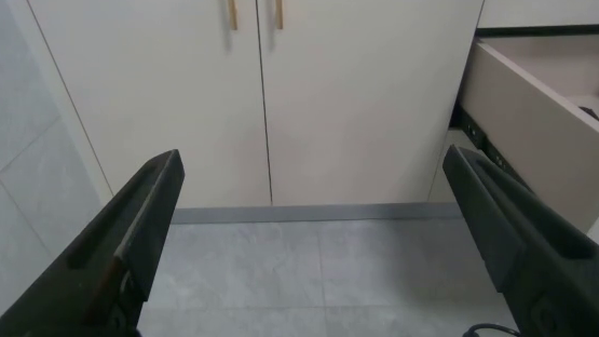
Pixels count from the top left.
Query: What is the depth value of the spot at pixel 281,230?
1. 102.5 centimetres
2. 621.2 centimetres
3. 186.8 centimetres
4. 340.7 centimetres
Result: 1. 102.5 centimetres
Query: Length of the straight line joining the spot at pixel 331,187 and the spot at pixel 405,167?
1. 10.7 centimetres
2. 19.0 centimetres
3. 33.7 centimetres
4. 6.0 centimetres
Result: 2. 19.0 centimetres
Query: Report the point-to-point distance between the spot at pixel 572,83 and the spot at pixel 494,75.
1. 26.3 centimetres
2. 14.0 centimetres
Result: 1. 26.3 centimetres
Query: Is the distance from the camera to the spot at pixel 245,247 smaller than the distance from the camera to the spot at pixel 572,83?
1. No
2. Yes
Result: 1. No
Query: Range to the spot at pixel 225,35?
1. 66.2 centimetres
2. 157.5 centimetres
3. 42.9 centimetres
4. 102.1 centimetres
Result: 1. 66.2 centimetres
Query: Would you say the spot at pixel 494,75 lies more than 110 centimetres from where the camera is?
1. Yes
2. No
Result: 2. No
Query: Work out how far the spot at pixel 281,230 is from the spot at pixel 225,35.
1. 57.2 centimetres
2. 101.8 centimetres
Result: 1. 57.2 centimetres
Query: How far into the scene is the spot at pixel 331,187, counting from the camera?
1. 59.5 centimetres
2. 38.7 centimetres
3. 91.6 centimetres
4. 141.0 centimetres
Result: 3. 91.6 centimetres
